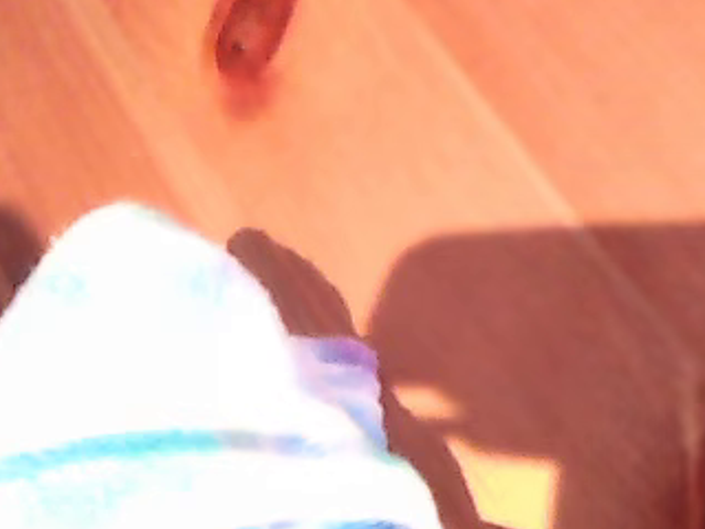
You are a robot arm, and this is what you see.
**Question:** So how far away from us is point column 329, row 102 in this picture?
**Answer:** 18.7 centimeters

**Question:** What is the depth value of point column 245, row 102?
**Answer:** 19.3 centimeters

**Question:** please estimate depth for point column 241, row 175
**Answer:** 18.9 centimeters

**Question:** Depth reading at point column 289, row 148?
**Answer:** 18.7 centimeters

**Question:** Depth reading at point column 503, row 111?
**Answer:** 17.6 centimeters

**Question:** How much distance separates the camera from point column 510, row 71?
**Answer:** 17.8 centimeters

